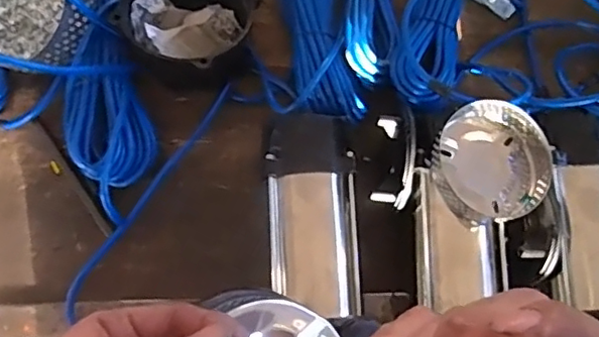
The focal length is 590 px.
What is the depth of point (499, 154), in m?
0.526
